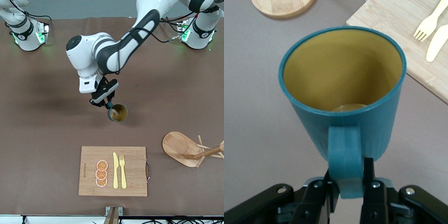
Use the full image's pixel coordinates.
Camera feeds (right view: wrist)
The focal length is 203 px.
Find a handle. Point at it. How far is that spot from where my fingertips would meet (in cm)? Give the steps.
Where the fingertips would meet: pixel (351, 177), depth: about 16.4 cm
Handle: pixel (346, 151), depth: about 10.8 cm
Forward = object depth - fingertip depth = 10.8 - 16.4 = -5.6 cm
Right of the fingertips: about 0.0 cm
Down from the fingertips: about -3.6 cm
Straight-line distance = sqrt(forward^2 + right^2 + down^2) = sqrt((-5.6)^2 + 0.0^2 + (-3.6)^2) = 6.7 cm
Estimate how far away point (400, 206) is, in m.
0.107
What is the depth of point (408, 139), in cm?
32.4
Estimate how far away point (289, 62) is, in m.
0.138
